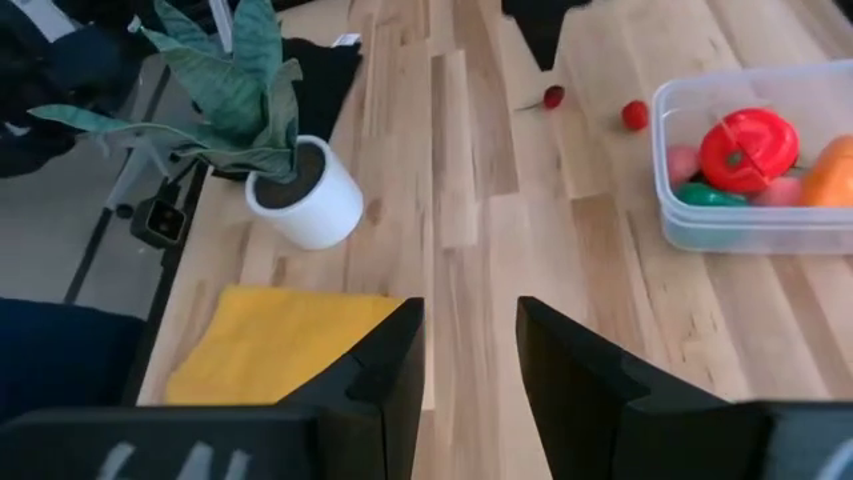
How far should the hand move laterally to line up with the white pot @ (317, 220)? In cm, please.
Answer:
Left: 12.5 centimetres
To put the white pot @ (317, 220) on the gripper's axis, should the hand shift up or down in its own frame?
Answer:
Down
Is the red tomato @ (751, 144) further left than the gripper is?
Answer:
No
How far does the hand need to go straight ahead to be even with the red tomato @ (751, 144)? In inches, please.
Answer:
Approximately 8.2 inches
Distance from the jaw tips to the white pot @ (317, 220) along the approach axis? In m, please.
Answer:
Approximately 0.302 metres
